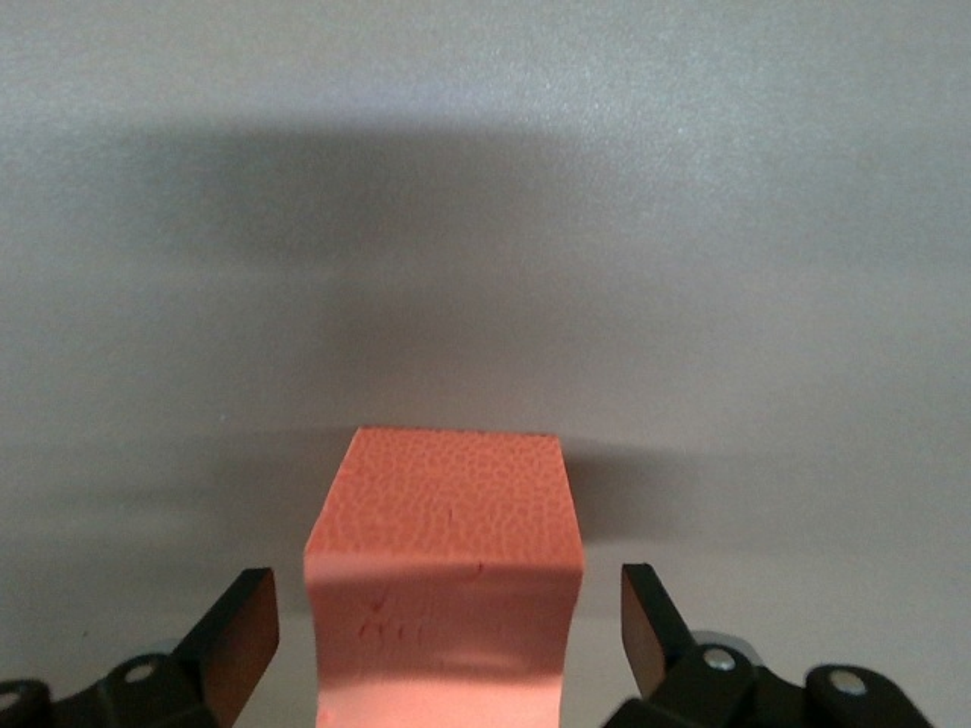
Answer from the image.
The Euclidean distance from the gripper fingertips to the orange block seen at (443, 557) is 44 mm.
